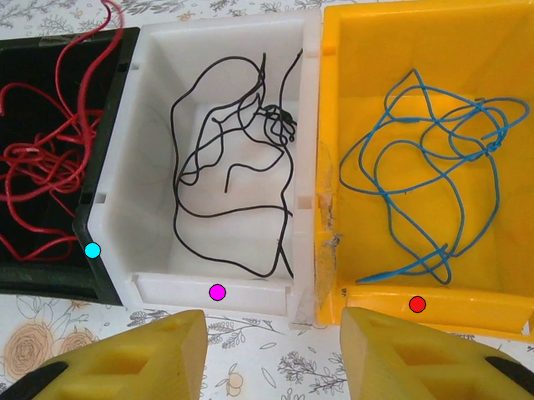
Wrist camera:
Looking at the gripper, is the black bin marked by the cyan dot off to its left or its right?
left
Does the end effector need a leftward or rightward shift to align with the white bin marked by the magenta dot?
left
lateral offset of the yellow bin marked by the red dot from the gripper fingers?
7.5 cm right
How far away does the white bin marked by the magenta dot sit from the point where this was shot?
18.7 cm
